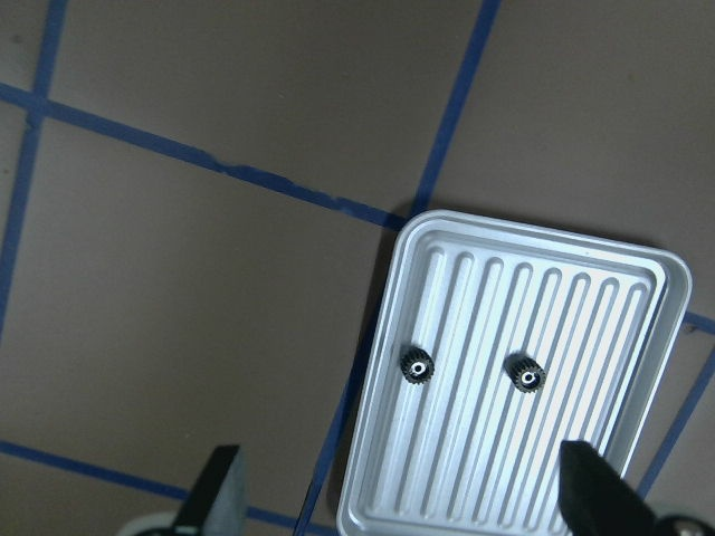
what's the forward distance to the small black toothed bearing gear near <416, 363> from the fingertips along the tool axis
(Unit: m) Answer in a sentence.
In the pointing direction, the distance still to close between the jaws and the small black toothed bearing gear near <416, 363> is 0.181 m.
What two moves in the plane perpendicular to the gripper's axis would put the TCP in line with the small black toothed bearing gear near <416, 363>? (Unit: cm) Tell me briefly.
Go 2.5 cm to the right and 2.5 cm down.
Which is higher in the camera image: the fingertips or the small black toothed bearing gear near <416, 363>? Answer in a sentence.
In the camera image, the small black toothed bearing gear near <416, 363> appears higher than the fingertips.
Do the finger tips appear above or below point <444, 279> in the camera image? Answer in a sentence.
In the camera image, the finger tips are below point <444, 279>.
